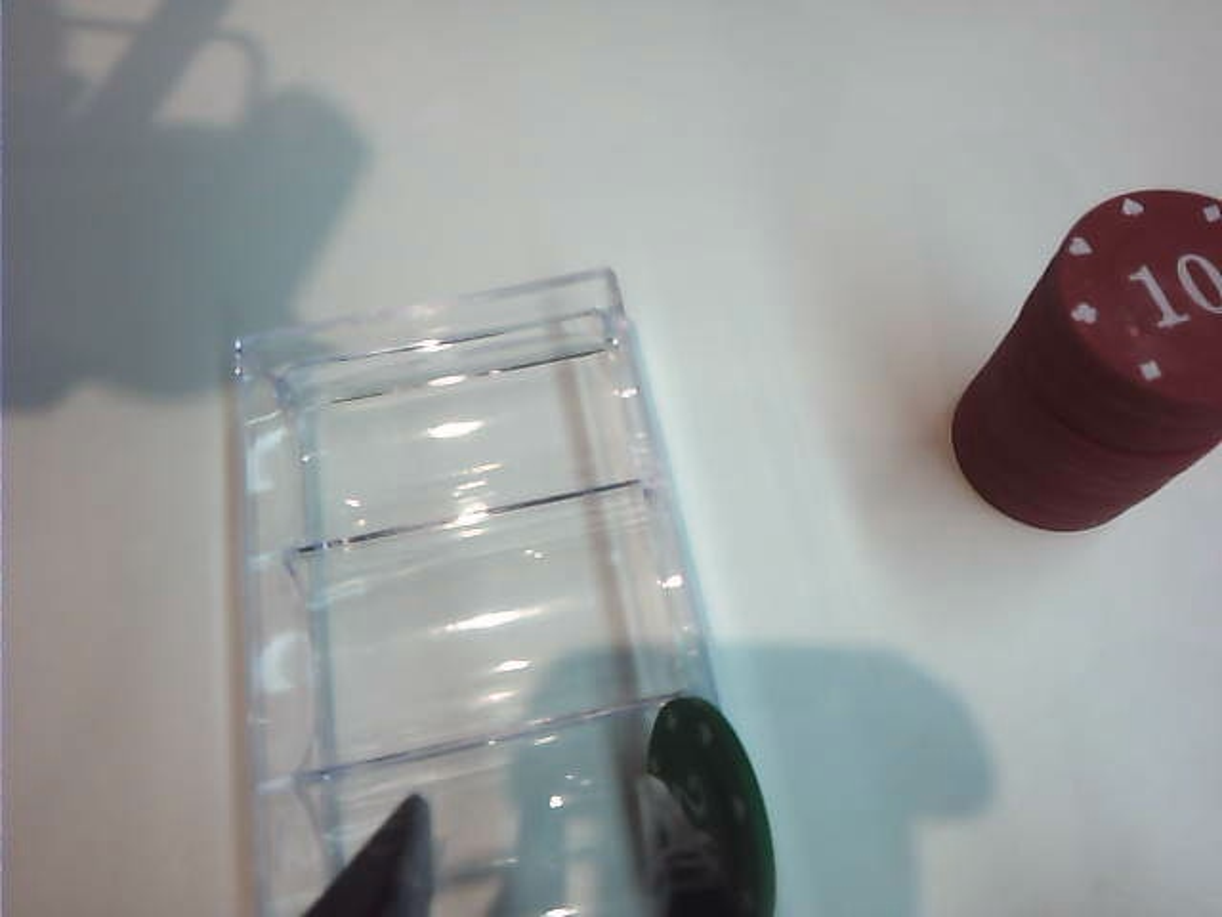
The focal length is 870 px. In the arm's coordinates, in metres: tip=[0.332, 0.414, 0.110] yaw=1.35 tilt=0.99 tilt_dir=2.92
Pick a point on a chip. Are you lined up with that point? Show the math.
Chip: pixel (711, 801)
Going straight down, the gripper lands at: (571, 819)
Gap right in the image ~ 0.022 m
Gap up in the image ~ 0.001 m
Image right, in the arm's axes = (cos(yaw), sin(yaw)) = (cos(1.35), sin(1.35)) = (0.219, 0.976)
Image up, in the arm's axes = (-sin(yaw), cos(yaw)) = (-0.976, 0.219)
Move = gap right * image right + gap up * image up = 0.022 * (0.219, 0.976) + 0.001 * (-0.976, 0.219) = (0.004, 0.022) m
New position = tip + move = (0.332, 0.414) + (0.004, 0.022) = (0.336, 0.436) m
Length of the move = sqrt(0.004**2 + 0.022**2) = 0.022 m
Lined up (within 0.02 m)? 0.022 >= 0.02, so no
